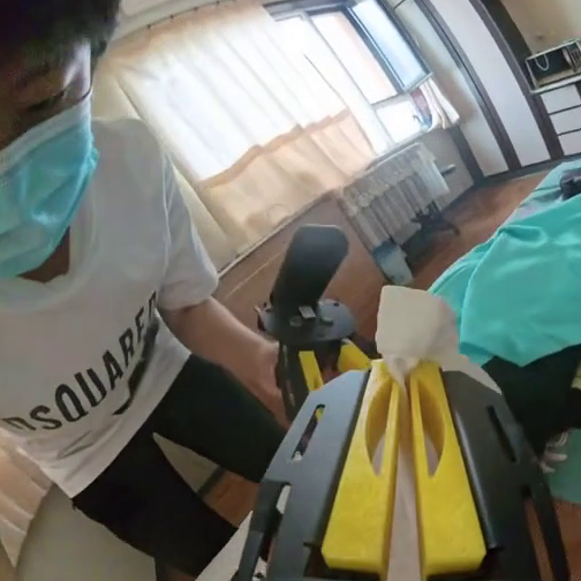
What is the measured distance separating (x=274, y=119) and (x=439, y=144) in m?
1.986

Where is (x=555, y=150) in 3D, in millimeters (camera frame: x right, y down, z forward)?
(2543, -1673, 2522)

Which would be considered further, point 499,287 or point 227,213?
point 227,213

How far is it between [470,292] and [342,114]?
3.040m

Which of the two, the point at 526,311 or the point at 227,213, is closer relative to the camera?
the point at 526,311

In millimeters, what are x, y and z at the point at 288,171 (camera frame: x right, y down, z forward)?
(-51, -949, 2608)

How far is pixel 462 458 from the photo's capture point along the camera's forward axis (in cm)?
6.4

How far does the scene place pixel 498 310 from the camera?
311 mm

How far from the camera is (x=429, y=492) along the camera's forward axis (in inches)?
2.27

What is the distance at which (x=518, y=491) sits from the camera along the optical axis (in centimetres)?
5.0

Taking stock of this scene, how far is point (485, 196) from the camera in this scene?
10.320ft

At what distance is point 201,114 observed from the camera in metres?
2.487

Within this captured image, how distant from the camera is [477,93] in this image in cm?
290.1

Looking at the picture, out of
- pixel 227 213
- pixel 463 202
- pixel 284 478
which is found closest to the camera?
pixel 284 478

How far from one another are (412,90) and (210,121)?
94.05 inches

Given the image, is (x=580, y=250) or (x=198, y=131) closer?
(x=580, y=250)

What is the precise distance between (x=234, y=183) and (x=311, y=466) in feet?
8.541

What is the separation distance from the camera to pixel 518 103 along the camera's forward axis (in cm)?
260.5

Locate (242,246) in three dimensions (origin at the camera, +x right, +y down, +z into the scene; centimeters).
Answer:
(-35.1, -32.3, 242.7)

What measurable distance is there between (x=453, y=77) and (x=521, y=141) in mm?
1052

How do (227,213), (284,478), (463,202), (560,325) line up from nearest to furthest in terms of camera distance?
(284,478), (560,325), (227,213), (463,202)

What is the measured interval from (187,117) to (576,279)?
281.5 centimetres

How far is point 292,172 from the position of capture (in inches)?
103.03
